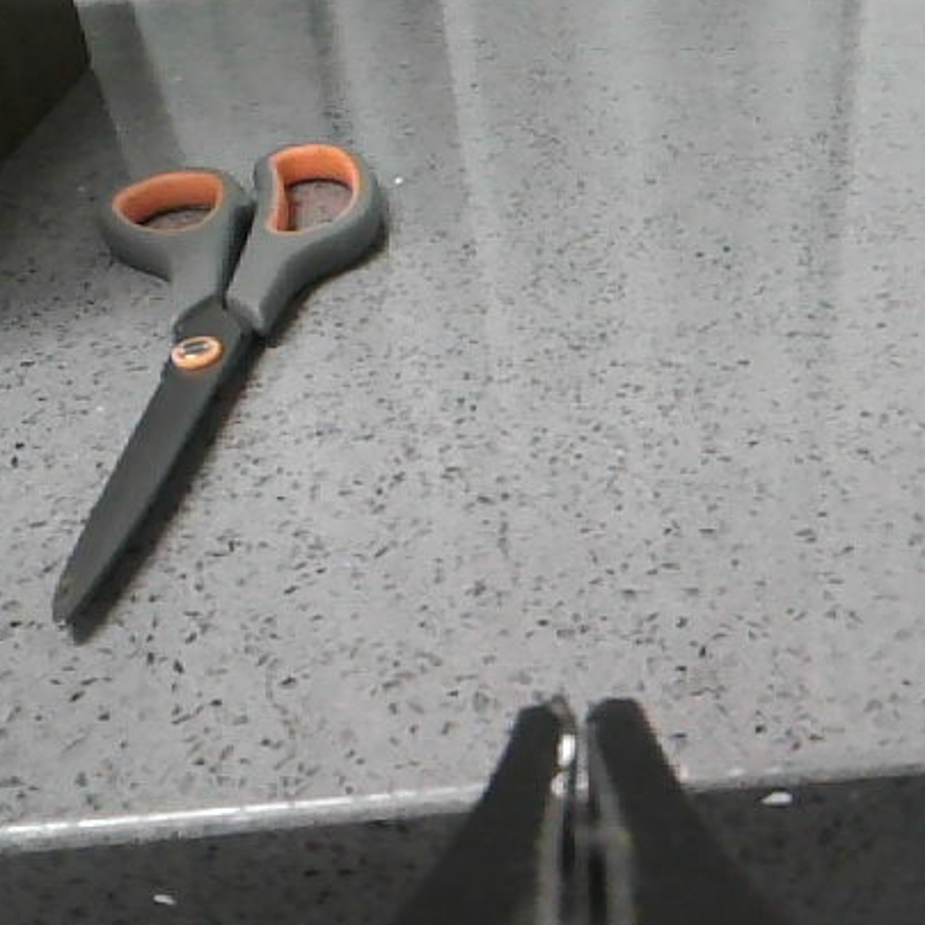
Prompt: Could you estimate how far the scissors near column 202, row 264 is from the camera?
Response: 11.1 inches

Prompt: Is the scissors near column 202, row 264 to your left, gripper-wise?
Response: yes

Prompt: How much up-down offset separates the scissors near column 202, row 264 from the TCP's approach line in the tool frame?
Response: 0.9 inches up

